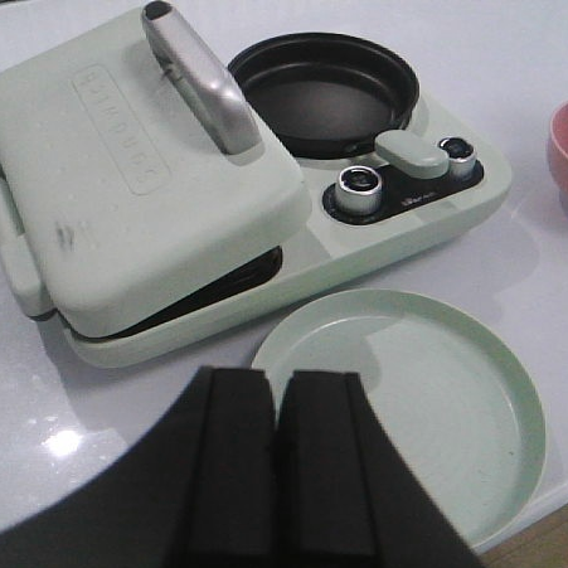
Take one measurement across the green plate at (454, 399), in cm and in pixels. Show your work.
Actual span ≈ 17.9 cm
Edge pixels: (305, 306), (538, 481)
Apparent span = √((538 − 305)² + (481 − 306)²) = 291 px
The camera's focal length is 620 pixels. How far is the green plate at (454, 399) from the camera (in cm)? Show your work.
Distance from the camera = focal length × actual span ÷ apparent span = 620 × 17.9 ÷ 291 = 38.1 cm
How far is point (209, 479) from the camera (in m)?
0.083
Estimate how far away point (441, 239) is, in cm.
46.2
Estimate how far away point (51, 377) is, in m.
0.421
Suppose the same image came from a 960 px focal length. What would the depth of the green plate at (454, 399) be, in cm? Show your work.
Distance from the camera = focal length × actual span ÷ apparent span = 960 × 17.9 ÷ 291 = 59.1 cm
